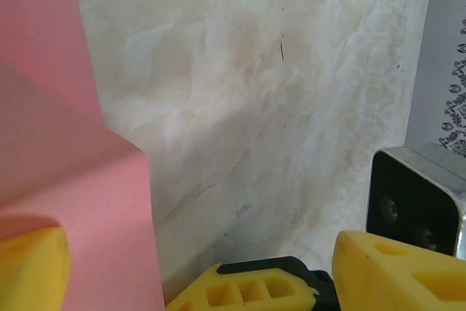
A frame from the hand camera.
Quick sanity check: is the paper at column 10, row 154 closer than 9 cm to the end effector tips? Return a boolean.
True
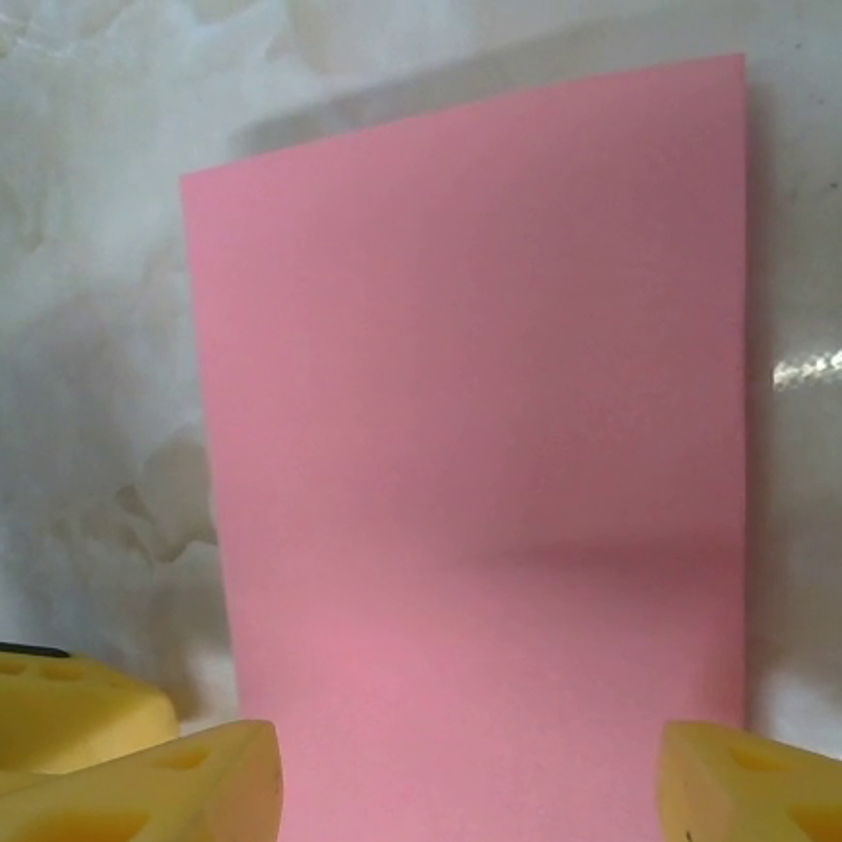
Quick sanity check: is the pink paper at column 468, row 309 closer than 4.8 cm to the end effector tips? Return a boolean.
False
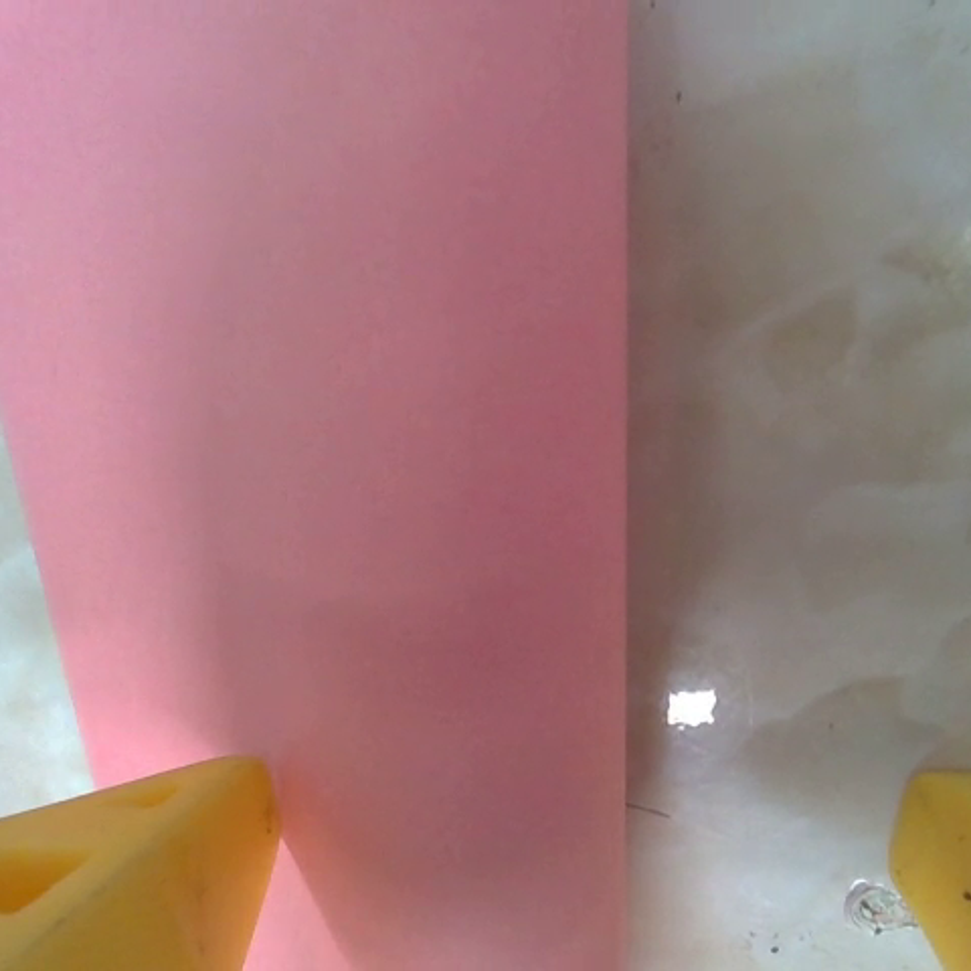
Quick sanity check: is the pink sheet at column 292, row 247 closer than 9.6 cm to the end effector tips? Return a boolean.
True
